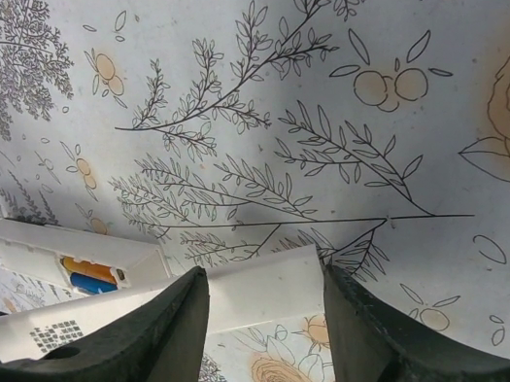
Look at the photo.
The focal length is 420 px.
Input: Tell me the distance between the camera and the orange battery at (96,271).
a) 106 mm
b) 204 mm
c) 751 mm
d) 391 mm
Output: b)
Input: Relative to my gripper, is the orange battery at (96,271) on the left or the right?
a) right
b) left
Output: b)
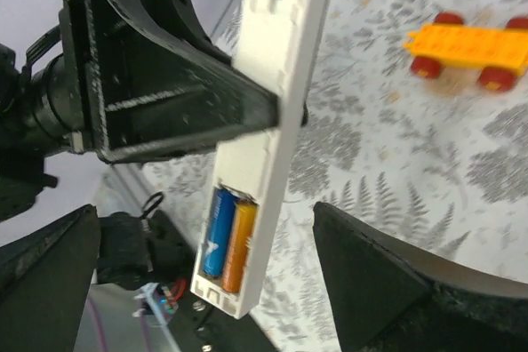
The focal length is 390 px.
Input: Tell me the distance between the camera and the orange battery at (244,218).
a) 269 mm
b) 171 mm
Output: b)
Input: Relative to my gripper, is the orange battery at (244,218) on the left or the right?
a) right
b) left
Output: a)
